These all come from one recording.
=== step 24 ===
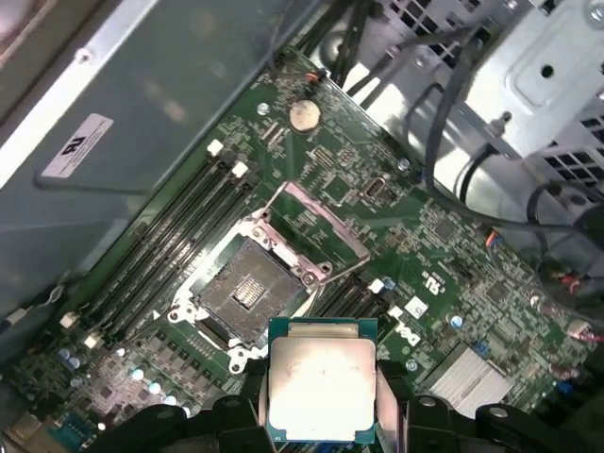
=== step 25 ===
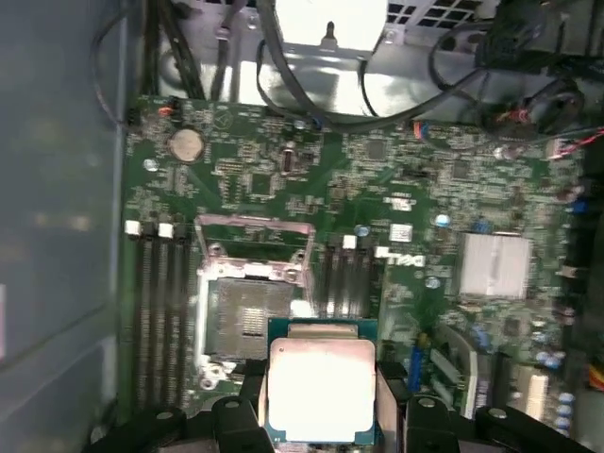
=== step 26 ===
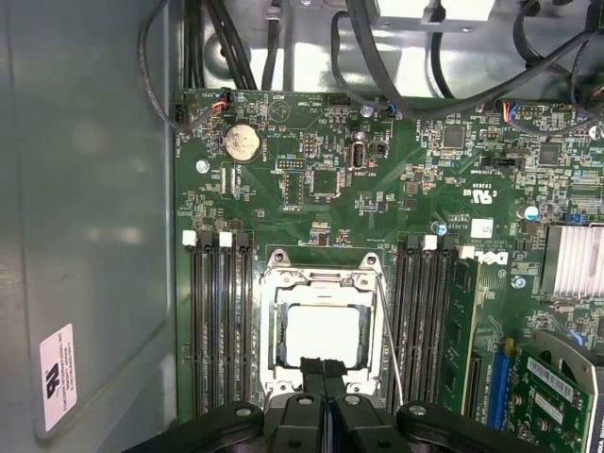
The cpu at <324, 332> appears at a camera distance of 23 cm.
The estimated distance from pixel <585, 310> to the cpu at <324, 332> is 17 cm.
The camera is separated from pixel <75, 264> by 13 cm.
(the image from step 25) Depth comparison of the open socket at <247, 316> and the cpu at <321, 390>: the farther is the open socket.
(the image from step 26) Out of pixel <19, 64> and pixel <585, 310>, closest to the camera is pixel <19, 64>.
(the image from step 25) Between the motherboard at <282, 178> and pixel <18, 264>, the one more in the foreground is pixel <18, 264>.
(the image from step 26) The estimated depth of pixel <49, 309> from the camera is 12 cm.
